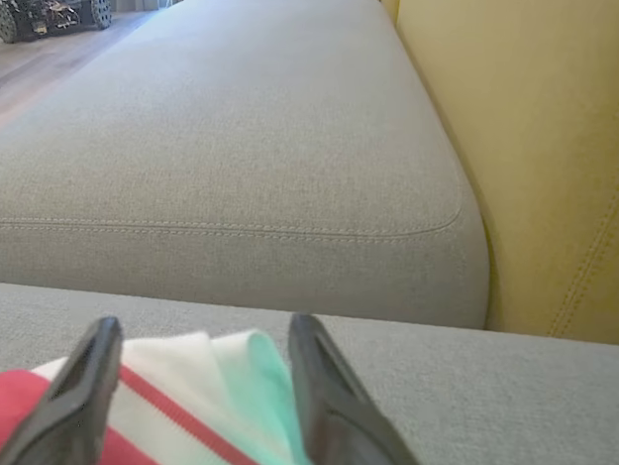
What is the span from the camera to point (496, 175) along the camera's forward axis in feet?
1.585

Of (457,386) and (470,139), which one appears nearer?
(457,386)

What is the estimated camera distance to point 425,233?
1.408 feet

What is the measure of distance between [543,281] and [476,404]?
0.734ft

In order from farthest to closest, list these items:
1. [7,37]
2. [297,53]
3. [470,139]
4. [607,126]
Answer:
[7,37], [297,53], [470,139], [607,126]

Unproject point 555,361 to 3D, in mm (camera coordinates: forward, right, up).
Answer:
(250, 113, -61)

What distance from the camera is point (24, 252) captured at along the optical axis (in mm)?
406

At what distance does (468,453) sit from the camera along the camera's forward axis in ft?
0.627

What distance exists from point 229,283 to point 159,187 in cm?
10.9

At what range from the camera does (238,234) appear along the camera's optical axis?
41.1cm

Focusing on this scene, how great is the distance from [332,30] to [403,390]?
81.4cm

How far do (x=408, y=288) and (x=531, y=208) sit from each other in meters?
0.107

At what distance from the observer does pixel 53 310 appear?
0.834 feet

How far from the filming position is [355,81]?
66.0 centimetres

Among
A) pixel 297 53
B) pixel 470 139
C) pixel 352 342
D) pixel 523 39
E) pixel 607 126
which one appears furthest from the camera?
pixel 297 53

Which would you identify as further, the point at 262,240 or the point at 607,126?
the point at 262,240

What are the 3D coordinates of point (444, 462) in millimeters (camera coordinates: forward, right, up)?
(185, 50, -85)

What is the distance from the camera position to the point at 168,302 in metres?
0.287

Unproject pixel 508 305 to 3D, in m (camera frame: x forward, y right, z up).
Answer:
(0.444, 0.162, -0.063)

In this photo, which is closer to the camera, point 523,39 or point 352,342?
point 352,342

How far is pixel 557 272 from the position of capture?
0.398 metres

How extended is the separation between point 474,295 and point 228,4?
0.967 metres

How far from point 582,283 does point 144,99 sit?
476 mm
